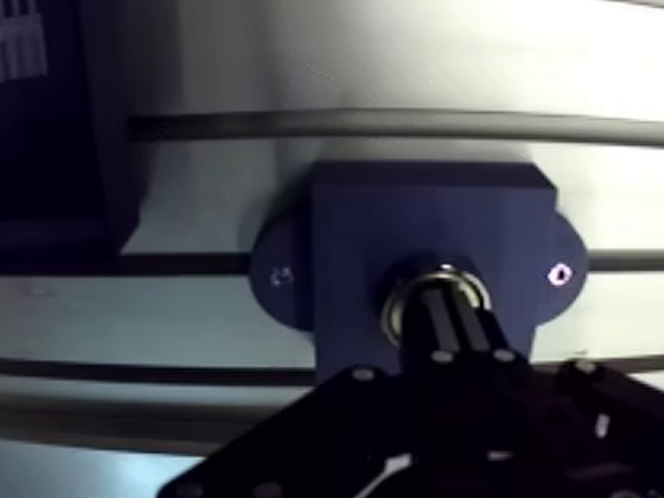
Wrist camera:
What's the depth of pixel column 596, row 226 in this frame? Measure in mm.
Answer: 209
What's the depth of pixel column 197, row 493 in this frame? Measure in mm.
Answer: 94
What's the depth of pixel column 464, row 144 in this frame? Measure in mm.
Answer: 197
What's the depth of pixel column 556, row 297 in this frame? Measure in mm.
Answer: 208
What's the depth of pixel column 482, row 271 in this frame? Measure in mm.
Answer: 189
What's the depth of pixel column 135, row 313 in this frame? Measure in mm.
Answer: 225
